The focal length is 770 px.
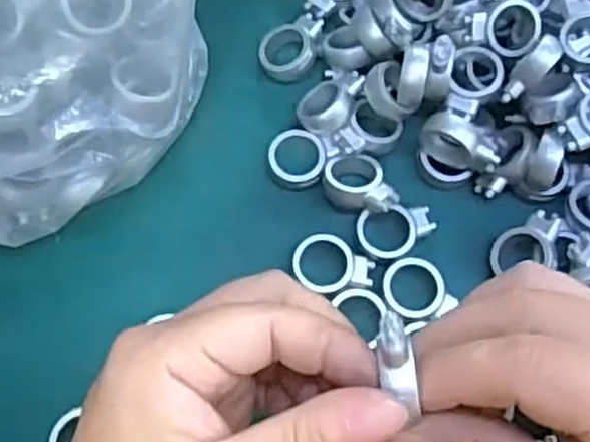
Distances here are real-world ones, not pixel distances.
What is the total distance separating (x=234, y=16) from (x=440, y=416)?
0.226 m

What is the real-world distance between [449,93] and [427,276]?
80 millimetres

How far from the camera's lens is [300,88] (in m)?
0.357

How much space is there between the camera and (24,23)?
26.6 cm

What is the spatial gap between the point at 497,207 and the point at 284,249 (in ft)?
0.312

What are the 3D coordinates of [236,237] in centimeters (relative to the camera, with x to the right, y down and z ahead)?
(-2.5, 0.6, 33.3)

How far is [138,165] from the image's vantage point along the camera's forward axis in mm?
315

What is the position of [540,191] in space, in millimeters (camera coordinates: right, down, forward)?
(108, -14, 335)

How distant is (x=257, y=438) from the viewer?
0.212 m

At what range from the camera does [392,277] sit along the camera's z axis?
31.9 cm

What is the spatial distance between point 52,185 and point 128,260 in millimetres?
49

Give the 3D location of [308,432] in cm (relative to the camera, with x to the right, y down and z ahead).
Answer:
(0.4, 5.6, 21.2)

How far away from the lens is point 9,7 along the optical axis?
26.7 cm

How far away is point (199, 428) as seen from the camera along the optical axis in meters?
0.213

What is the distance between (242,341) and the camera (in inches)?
8.59

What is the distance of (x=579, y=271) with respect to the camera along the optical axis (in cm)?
30.9
